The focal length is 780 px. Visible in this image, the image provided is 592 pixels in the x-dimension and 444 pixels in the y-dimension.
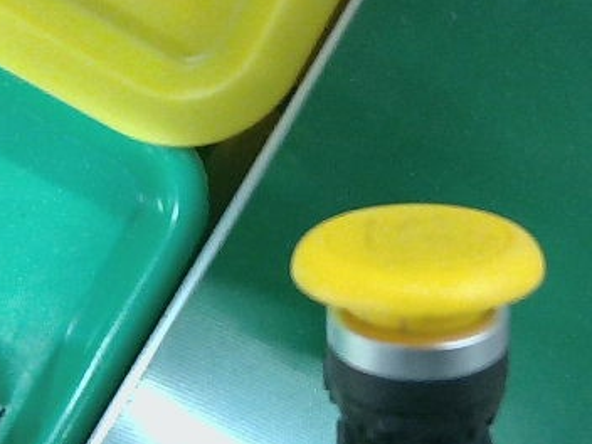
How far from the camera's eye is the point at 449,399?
124 millimetres

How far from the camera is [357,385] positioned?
128 millimetres

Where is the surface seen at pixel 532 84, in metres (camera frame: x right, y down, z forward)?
(0.057, -0.033, 0.185)

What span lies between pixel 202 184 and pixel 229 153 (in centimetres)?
1.3

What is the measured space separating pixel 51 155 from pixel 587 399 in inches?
6.77

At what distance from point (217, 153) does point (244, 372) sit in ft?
0.244

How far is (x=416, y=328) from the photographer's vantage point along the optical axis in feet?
0.408

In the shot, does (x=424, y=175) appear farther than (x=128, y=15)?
No

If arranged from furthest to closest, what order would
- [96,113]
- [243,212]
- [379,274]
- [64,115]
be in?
1. [64,115]
2. [96,113]
3. [243,212]
4. [379,274]

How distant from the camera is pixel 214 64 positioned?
0.229m

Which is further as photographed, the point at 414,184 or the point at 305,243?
the point at 414,184

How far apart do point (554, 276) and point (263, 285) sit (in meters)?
0.073

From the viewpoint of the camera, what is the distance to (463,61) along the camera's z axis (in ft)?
0.599

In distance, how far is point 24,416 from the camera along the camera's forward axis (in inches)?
10.16

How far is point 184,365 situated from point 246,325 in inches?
0.70

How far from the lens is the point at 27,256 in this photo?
25.3 centimetres

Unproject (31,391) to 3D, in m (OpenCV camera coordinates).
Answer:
(-0.086, 0.055, 0.261)

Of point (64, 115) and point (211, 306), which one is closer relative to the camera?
point (211, 306)

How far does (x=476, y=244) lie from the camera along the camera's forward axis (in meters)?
0.134

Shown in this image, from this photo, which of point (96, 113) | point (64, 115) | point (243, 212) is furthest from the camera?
point (64, 115)

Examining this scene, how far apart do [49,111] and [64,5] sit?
3.2cm

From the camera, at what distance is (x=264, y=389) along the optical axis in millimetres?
192

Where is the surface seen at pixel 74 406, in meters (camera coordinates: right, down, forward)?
(-0.066, 0.055, 0.238)
